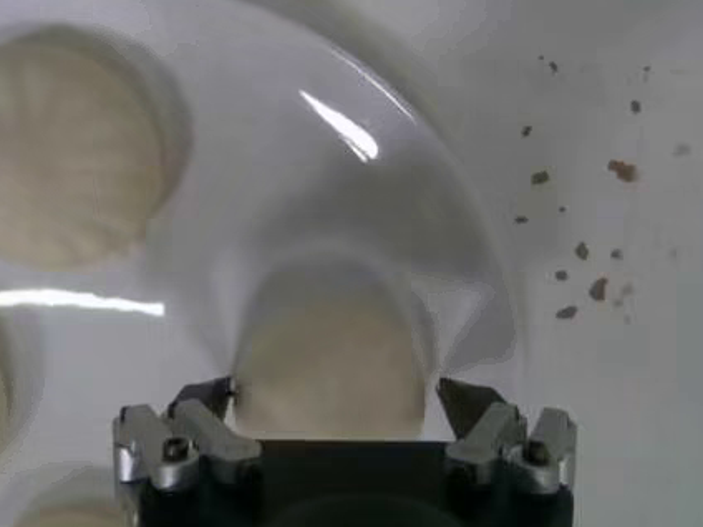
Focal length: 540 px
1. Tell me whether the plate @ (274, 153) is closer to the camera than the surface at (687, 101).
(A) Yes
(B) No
(A) Yes
